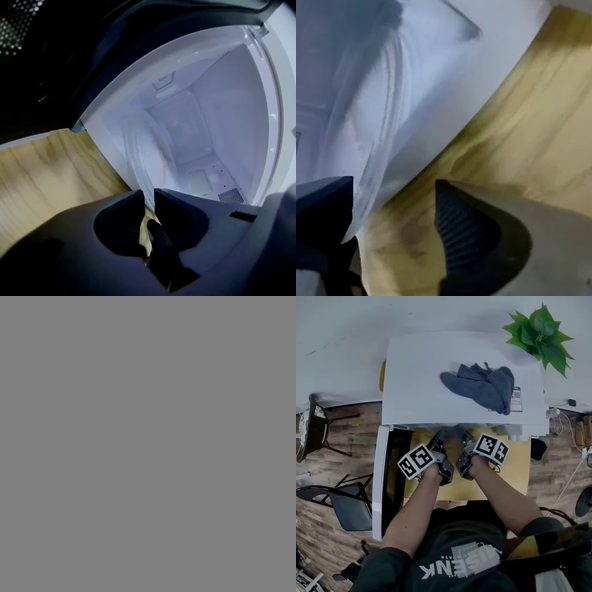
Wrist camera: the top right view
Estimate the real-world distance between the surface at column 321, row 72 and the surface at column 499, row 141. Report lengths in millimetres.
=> Approx. 337 millimetres.
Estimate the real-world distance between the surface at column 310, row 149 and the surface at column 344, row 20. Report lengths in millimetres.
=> Approx. 260 millimetres.
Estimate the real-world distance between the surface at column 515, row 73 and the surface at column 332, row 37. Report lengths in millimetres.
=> Approx. 296 millimetres.
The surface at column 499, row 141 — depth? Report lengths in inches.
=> Approx. 4 inches.
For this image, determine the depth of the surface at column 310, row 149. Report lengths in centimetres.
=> Approx. 25 centimetres.
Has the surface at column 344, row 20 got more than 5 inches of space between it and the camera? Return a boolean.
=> True
